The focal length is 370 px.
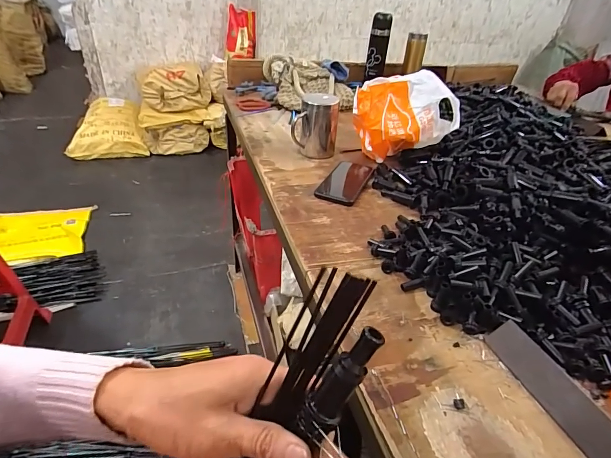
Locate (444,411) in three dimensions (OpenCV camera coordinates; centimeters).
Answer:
(13.3, 17.4, 35.8)

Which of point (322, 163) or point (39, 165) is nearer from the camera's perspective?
point (322, 163)

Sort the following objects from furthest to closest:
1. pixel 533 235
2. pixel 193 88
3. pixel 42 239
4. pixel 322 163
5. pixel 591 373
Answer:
pixel 193 88 → pixel 42 239 → pixel 322 163 → pixel 533 235 → pixel 591 373

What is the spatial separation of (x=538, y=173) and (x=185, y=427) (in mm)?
701

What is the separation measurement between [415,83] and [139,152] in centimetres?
191.2

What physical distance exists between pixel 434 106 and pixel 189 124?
1815 millimetres

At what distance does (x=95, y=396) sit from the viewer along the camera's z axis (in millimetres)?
234

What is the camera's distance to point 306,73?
111.7 centimetres

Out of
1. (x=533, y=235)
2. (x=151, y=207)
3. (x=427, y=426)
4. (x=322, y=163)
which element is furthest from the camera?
(x=151, y=207)

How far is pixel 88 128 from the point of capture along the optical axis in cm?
219.5

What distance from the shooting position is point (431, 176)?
27.53 inches

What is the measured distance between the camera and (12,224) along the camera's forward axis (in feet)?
5.329

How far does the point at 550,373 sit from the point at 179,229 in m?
1.591

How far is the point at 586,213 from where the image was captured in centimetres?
55.9

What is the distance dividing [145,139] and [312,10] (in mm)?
1343

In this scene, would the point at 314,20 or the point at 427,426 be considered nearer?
the point at 427,426

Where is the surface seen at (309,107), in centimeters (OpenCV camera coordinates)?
(0.9, -24.2, 74.6)

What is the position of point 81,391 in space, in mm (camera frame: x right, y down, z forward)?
(-142, 103, 237)

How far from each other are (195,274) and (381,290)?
3.930ft

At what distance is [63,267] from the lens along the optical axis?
1.414 metres

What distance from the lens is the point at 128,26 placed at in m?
2.298

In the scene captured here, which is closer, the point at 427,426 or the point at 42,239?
the point at 427,426

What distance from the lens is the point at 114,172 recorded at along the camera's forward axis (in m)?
2.193
